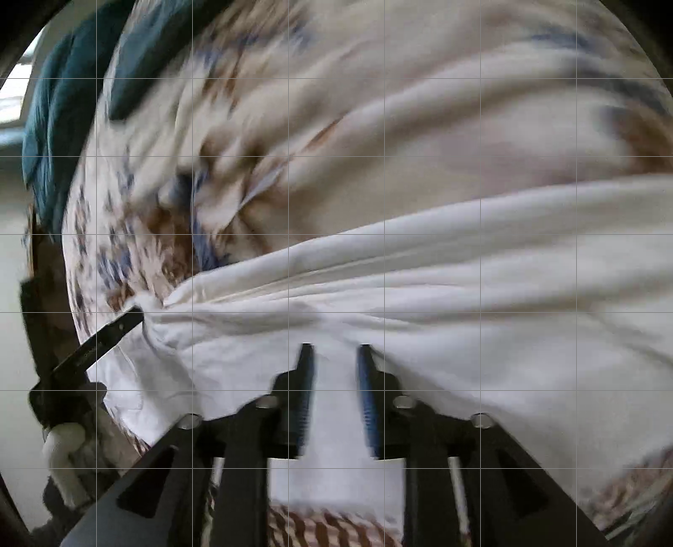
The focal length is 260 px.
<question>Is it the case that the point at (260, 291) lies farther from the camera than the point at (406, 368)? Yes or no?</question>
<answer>yes</answer>
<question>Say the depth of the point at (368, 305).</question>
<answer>0.125 m</answer>
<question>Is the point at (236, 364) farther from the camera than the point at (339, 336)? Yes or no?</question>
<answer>yes</answer>
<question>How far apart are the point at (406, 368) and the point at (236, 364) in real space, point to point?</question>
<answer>0.112 m</answer>
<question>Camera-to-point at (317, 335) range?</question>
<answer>0.137 m</answer>
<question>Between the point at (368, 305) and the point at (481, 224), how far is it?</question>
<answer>0.065 m</answer>
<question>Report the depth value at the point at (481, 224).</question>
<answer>0.095 m</answer>
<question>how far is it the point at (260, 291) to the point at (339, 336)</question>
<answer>0.056 m</answer>
